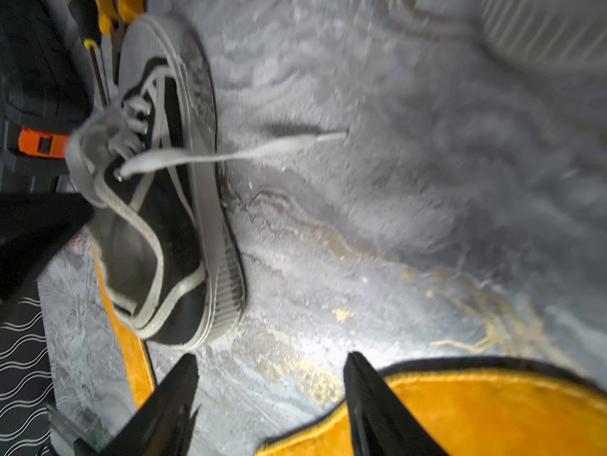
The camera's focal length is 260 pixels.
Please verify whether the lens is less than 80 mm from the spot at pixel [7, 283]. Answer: no
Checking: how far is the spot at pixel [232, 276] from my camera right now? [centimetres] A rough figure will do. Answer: about 19 cm
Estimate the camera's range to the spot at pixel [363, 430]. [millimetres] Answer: about 86 mm
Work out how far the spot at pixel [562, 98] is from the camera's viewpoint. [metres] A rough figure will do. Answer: about 0.11 m
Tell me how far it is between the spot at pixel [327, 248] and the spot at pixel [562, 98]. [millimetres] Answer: about 119 mm
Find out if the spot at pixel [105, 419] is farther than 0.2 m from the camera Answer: yes
